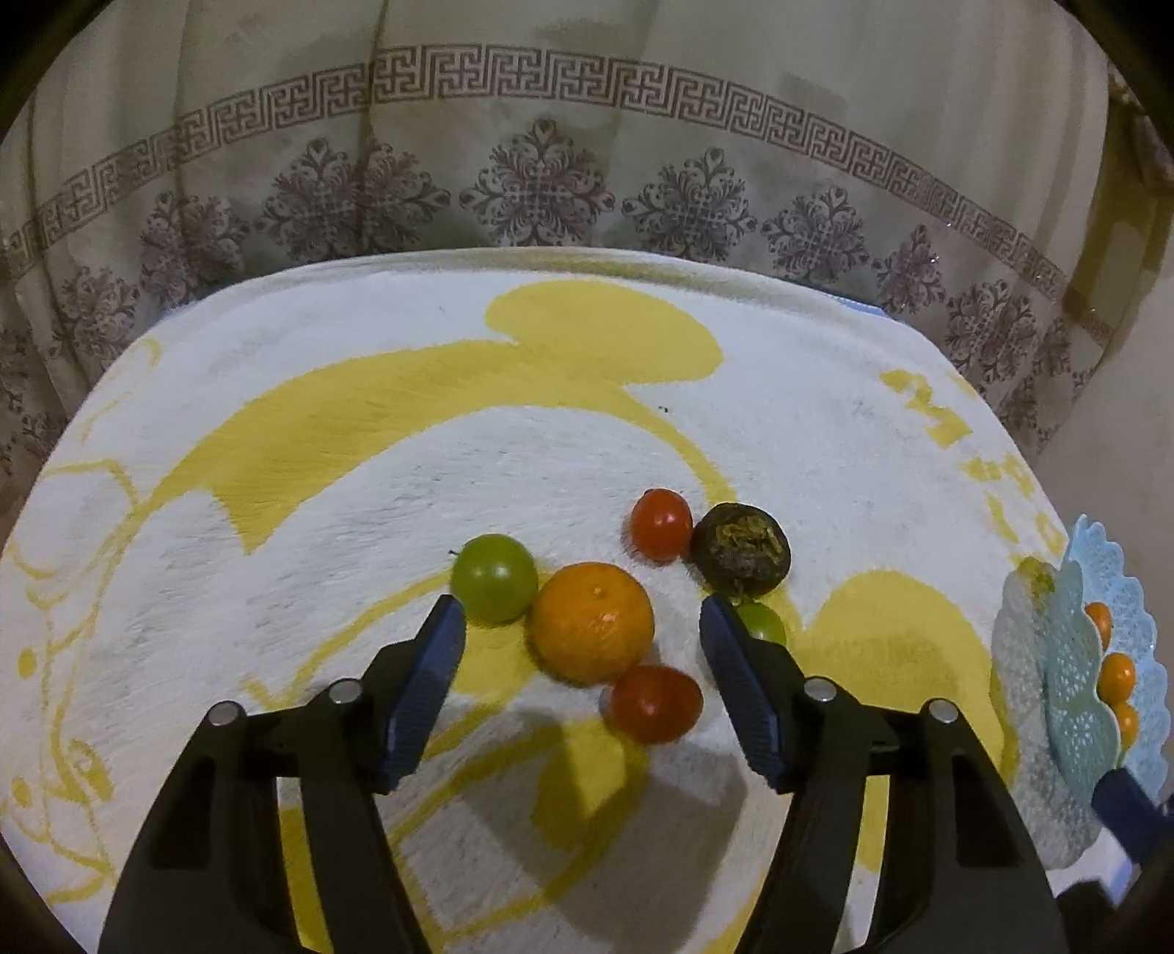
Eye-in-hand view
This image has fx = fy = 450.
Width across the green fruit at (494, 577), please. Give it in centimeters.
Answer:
My estimate is 3.0 cm.
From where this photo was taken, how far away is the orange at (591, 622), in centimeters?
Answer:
12.9 cm, roughly.
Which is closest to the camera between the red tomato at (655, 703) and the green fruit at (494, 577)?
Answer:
That's the red tomato.
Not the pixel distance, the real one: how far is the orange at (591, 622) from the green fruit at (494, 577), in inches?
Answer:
Approximately 1.4 in.
